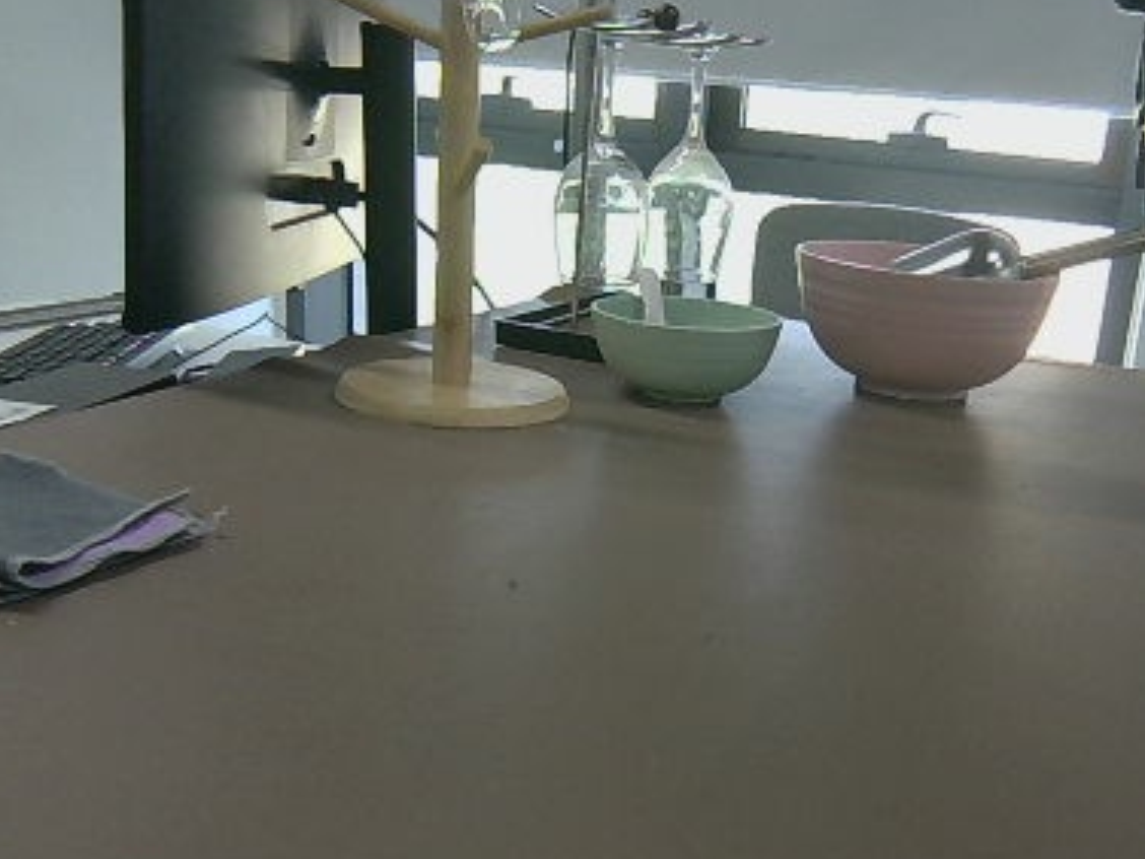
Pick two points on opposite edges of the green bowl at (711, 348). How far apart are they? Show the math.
True size ~ 11.7 cm
Opposite edges: (598, 344), (768, 357)
Size in pixels = sqrt((768 - 598)**2 + (357 - 344)**2) = 170 px
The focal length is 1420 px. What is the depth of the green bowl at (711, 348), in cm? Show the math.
Depth = focal length * true size / size in pixels = 1420 * 11.7 / 170 = 97.7 cm
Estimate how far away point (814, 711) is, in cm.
51.4
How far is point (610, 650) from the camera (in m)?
0.550
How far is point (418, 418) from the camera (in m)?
0.864
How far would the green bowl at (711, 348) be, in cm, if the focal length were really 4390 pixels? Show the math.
Depth = focal length * true size / size in pixels = 4390 * 11.7 / 170 = 302.1 cm
